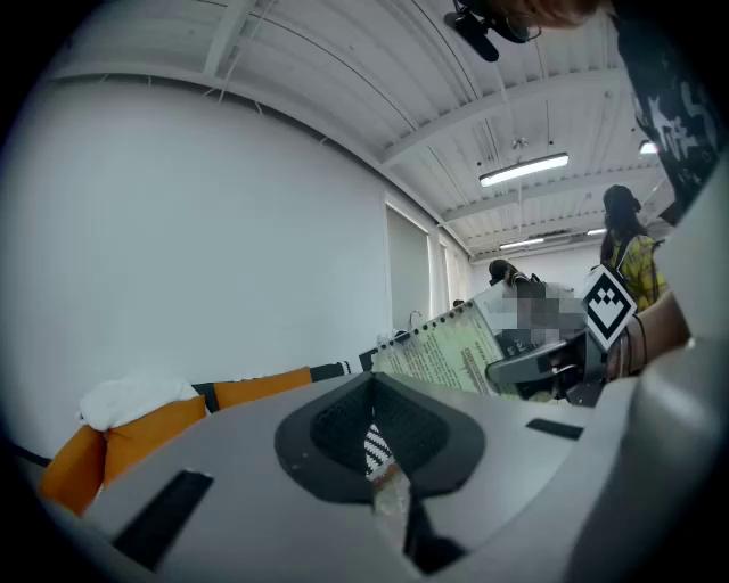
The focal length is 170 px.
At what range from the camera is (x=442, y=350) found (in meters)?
0.201

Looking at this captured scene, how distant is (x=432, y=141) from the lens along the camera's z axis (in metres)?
1.251

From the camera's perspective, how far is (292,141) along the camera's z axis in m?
1.055

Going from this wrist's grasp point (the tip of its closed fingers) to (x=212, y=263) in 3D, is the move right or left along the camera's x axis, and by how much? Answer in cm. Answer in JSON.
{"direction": "left", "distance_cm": 79.4}

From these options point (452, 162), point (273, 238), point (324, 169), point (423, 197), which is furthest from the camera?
point (423, 197)

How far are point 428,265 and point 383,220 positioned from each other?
158.2cm

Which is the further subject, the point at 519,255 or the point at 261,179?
the point at 519,255

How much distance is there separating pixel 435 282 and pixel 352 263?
208.5 cm

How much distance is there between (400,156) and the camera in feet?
4.708

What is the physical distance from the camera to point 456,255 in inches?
157.19

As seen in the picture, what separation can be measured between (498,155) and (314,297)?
8.399ft

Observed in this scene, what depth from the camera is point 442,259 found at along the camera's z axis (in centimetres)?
325.2

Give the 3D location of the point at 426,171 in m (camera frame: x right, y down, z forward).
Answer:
(0.772, -1.546, 1.887)

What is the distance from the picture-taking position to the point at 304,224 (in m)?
1.125

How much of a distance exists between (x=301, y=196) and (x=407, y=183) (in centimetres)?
153.5

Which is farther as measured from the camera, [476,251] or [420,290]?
[476,251]

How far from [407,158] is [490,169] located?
1.153 metres

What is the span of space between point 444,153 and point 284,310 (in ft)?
7.420

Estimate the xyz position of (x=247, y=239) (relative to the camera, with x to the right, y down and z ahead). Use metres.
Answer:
(-0.675, -0.295, 0.846)

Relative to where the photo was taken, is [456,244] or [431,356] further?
[456,244]

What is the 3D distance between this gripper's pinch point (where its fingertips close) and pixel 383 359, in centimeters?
12.8

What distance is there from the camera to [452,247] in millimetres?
3822

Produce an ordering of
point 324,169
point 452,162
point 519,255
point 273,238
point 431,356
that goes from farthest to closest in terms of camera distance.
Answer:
1. point 519,255
2. point 452,162
3. point 324,169
4. point 273,238
5. point 431,356

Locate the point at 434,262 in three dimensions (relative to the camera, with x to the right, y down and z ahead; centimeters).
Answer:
(125.8, -53.5, 303.8)

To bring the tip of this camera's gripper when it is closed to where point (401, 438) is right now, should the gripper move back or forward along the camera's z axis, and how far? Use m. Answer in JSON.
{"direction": "back", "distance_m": 0.035}

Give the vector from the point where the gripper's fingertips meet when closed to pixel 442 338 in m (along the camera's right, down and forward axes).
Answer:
(0.090, 0.008, 0.097)

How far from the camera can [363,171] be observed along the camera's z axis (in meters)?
1.672
